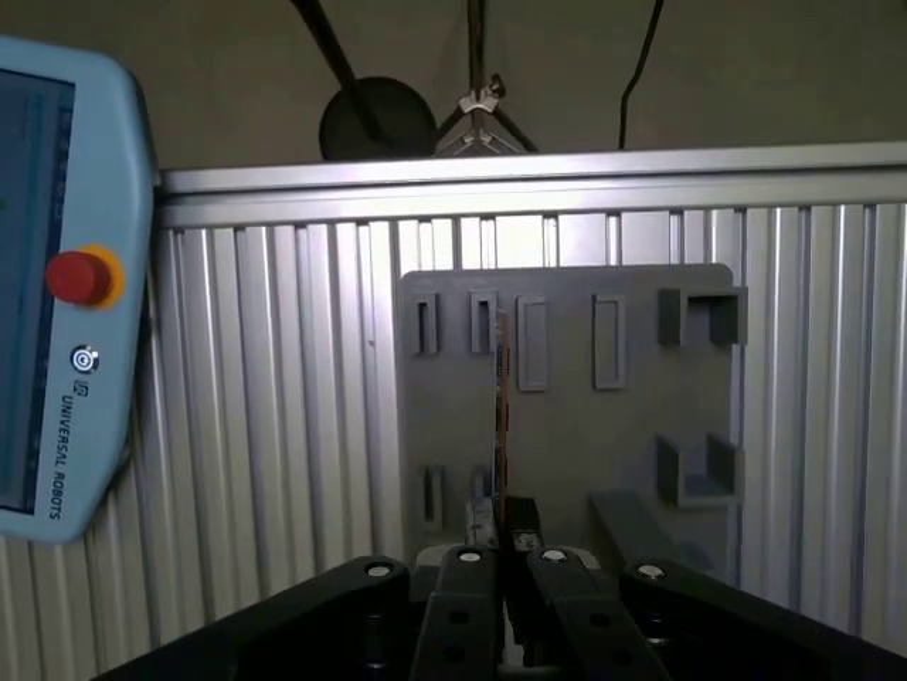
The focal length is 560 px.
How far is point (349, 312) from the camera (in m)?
0.360
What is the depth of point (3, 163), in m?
0.320
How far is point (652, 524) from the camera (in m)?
0.308
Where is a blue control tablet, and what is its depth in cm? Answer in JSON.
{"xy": [77, 169], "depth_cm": 31.4}
